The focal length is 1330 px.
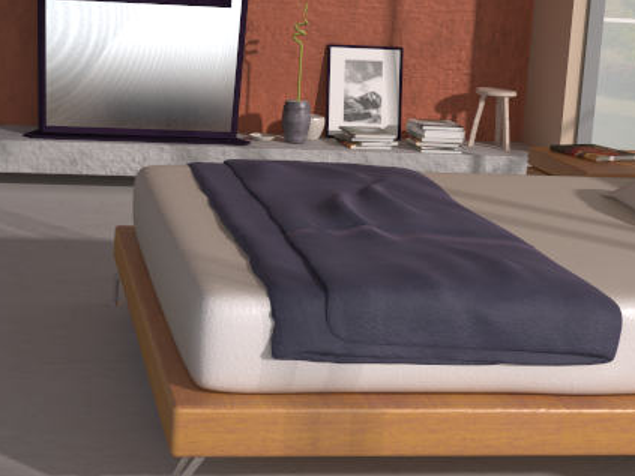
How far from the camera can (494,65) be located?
8128mm

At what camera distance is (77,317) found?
4.88 m

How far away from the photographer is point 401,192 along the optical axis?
448 cm

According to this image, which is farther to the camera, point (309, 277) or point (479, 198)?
point (479, 198)

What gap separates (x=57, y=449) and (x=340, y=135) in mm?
4321

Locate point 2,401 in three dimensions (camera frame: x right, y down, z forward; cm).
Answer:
(-94, 49, 397)

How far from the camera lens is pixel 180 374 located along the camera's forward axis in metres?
3.40

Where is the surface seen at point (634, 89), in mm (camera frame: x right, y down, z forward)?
(5710, -2702, 24398)

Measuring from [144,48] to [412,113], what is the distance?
70.1 inches

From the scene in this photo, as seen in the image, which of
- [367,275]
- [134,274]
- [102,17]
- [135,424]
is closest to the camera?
[367,275]

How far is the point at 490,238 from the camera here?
154 inches

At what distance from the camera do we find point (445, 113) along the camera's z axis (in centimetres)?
813

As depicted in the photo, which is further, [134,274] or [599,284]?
[134,274]

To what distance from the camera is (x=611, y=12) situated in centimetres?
2434

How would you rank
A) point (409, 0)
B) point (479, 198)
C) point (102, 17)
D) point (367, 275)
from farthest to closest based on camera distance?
point (409, 0) > point (102, 17) > point (479, 198) > point (367, 275)

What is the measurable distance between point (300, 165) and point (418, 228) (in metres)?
1.07

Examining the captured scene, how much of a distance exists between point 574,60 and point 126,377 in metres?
4.19

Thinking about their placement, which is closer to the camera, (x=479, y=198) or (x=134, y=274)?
(x=134, y=274)

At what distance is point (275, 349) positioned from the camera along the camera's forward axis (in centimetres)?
322

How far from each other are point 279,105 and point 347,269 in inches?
181

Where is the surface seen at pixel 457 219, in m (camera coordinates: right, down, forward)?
(0.43, -0.06, 4.14)

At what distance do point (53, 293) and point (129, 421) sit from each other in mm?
1386

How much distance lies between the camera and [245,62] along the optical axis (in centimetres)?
779
